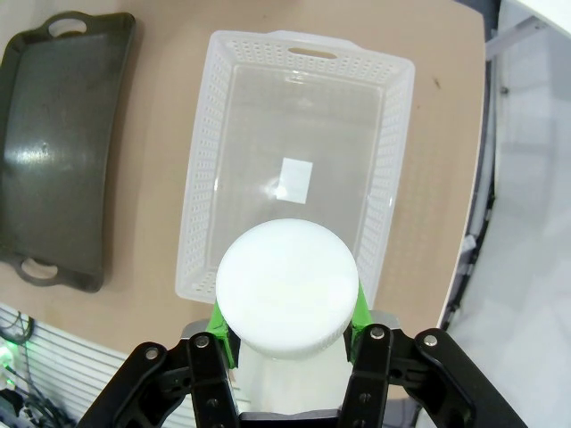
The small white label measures 0.04 m across.
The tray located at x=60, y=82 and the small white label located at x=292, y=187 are 0.38 m apart.
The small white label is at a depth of 0.39 m.
